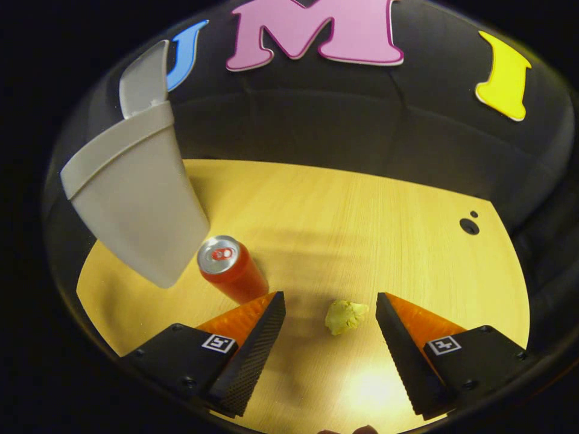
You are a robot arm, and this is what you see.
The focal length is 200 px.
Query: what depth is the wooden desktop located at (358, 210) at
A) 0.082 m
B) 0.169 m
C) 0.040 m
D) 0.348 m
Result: D)
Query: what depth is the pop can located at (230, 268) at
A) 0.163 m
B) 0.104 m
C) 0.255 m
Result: A)
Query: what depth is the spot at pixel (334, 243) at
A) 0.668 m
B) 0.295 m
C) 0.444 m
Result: B)
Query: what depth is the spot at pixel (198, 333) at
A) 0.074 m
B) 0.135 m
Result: A)
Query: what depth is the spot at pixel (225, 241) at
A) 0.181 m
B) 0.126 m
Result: A)
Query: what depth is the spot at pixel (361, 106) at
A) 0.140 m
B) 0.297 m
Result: B)
